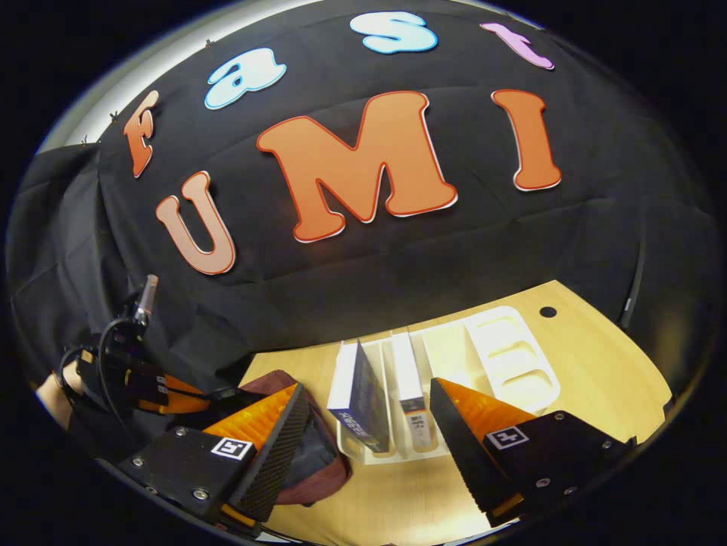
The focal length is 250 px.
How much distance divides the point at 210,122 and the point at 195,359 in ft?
2.568

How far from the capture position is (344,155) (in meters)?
0.434

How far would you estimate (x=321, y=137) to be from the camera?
0.413m

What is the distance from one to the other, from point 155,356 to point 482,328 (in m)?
0.899

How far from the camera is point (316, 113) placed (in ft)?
1.263

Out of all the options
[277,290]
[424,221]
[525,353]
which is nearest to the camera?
[525,353]

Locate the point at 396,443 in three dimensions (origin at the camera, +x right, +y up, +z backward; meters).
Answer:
(0.070, -0.388, -0.376)

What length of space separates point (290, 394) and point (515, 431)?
0.412 ft

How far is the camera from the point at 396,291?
630mm

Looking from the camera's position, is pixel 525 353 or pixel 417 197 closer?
pixel 525 353

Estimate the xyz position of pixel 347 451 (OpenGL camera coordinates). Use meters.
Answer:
(-0.024, -0.349, -0.314)

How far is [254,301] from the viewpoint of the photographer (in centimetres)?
65.3

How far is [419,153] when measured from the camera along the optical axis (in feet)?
1.393

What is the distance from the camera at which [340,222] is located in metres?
0.517

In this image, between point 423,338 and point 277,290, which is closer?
point 423,338

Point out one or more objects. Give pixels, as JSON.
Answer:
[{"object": "bag", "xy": [318, 466]}]

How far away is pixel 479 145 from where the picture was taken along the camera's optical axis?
0.405 m

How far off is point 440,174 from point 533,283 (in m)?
0.510
